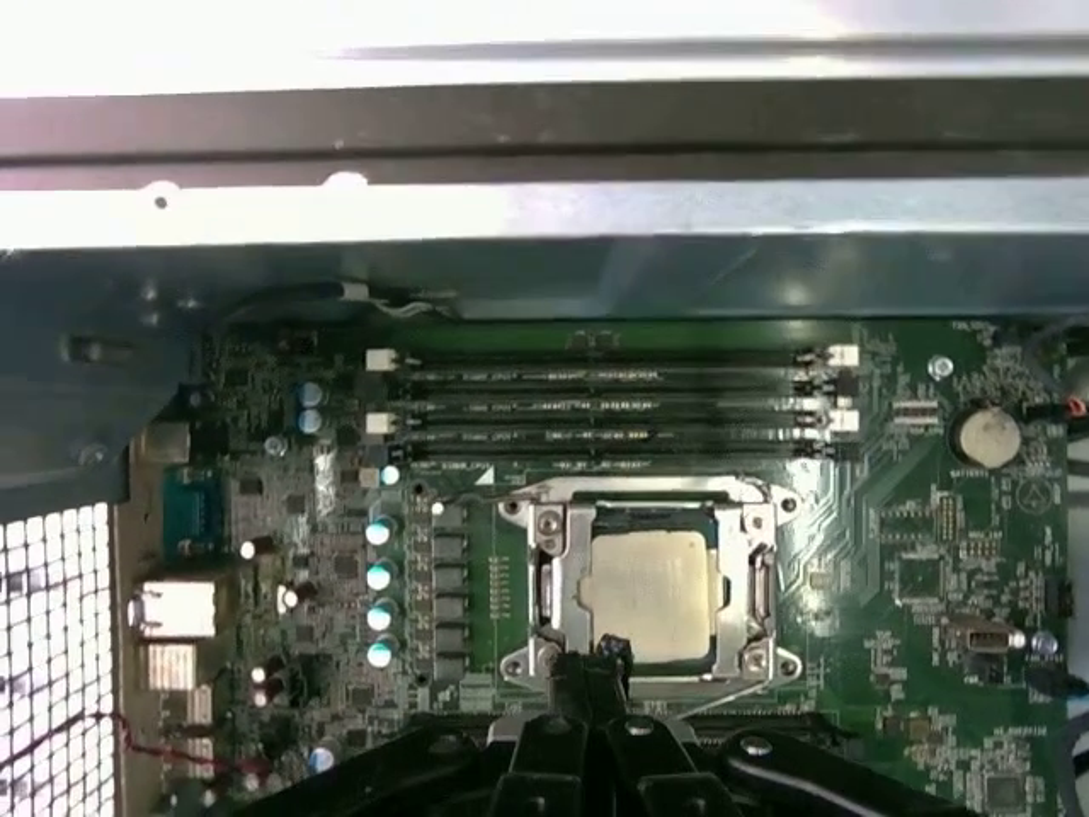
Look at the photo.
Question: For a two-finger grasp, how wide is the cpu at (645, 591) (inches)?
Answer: My estimate is 1.7 inches.

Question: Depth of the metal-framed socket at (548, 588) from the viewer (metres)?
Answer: It's about 0.227 metres away.

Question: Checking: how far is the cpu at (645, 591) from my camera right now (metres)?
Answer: About 0.224 metres.

